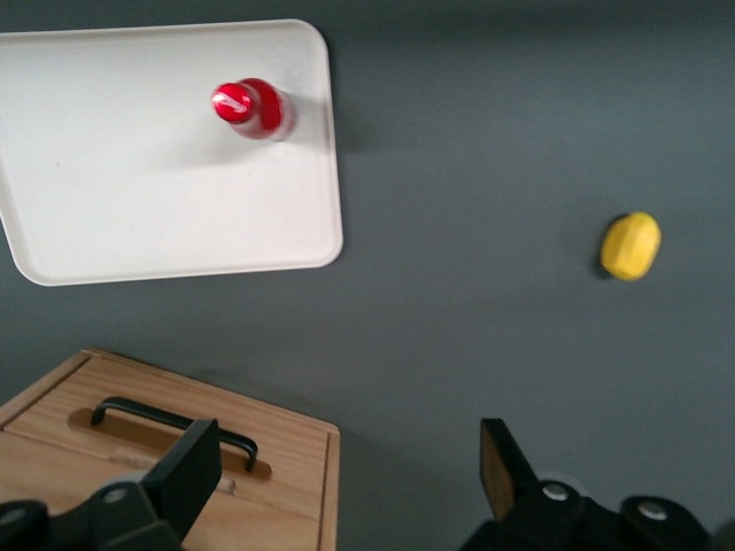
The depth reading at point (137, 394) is 19.8 inches.
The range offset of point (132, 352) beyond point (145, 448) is 4.8 inches.
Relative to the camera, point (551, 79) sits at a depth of 19.5 inches.
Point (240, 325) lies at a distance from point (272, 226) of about 5.3 inches.
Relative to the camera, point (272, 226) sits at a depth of 20.6 inches.
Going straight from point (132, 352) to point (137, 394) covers 3.0 inches.
